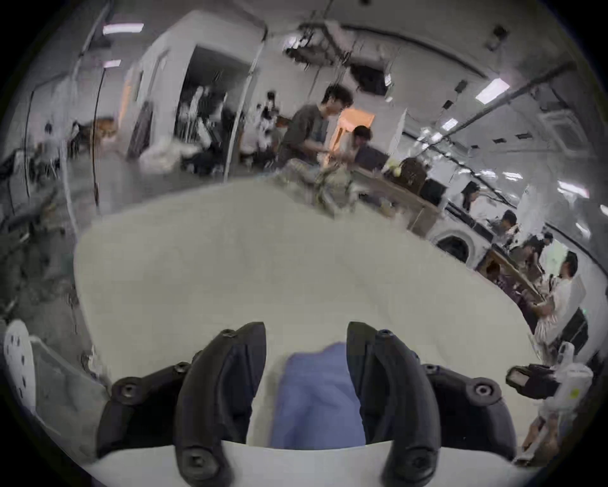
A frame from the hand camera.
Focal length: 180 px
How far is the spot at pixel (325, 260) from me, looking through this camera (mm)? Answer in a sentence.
The camera sees the spot at pixel (325, 260) at a depth of 425 mm.
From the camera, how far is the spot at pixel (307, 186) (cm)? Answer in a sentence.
Seen from the camera, the spot at pixel (307, 186) lies at a depth of 65.5 cm.
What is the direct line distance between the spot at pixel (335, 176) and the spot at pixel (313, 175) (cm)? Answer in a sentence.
Between the spot at pixel (335, 176) and the spot at pixel (313, 175), the distance is 9.4 cm.
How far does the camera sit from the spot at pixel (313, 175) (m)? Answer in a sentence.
The depth of the spot at pixel (313, 175) is 0.649 m.
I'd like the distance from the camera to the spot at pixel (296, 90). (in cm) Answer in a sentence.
Along the camera's viewing axis, the spot at pixel (296, 90) is 262.4 cm out.
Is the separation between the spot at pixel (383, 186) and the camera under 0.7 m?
No
